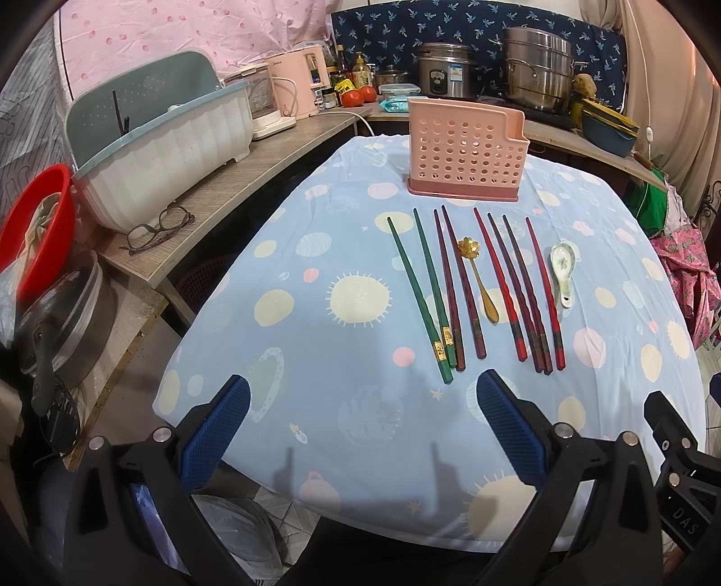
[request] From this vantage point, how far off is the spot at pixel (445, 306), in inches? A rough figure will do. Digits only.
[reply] 11
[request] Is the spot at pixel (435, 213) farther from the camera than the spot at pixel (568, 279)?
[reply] yes
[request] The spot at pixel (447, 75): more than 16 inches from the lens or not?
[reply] yes
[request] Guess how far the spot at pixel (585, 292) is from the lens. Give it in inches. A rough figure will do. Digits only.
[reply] 10
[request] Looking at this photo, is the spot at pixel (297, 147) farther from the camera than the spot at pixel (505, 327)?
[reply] yes
